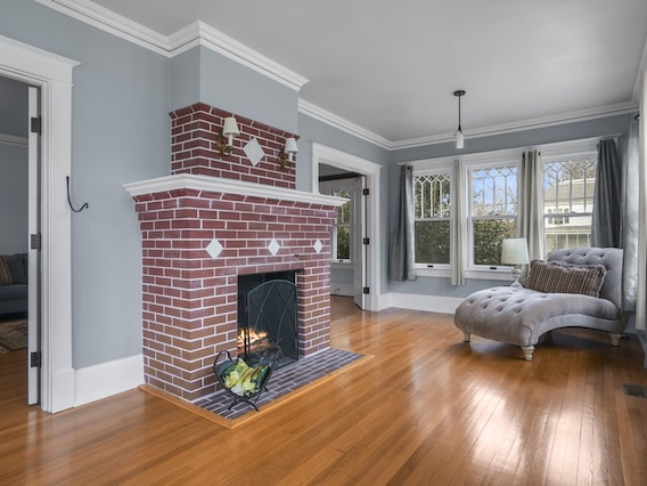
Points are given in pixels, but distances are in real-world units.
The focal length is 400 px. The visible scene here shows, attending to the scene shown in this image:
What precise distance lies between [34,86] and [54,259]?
1072 millimetres

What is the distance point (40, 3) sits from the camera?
7.58 ft

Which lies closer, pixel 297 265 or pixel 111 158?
pixel 111 158

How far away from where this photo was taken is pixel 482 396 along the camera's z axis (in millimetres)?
2711

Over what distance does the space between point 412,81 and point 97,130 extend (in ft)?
9.05

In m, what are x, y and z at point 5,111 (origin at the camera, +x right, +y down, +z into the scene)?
(-3.62, -1.49, 4.43)

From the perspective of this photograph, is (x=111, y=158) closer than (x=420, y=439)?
No

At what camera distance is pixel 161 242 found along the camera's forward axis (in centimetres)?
270

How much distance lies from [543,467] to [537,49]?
2958mm

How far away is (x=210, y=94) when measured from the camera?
289 centimetres

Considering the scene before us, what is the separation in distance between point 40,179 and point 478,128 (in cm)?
497

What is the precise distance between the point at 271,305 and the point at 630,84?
13.2ft

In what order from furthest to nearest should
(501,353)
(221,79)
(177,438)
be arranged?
1. (501,353)
2. (221,79)
3. (177,438)

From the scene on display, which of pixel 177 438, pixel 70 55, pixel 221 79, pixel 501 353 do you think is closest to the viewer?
pixel 177 438

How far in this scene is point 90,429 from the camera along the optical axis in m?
2.15

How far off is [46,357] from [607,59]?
473 centimetres

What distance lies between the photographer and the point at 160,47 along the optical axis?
2.92 metres

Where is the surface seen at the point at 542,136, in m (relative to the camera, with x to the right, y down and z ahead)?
(2.72, -1.32, 5.06)

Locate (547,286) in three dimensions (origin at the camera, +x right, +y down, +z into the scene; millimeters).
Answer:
(2343, 460, 4269)

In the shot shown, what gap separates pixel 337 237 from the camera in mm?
7551

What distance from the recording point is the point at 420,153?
596 cm

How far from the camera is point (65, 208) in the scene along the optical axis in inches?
95.3

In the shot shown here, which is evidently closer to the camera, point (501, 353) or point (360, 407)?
point (360, 407)
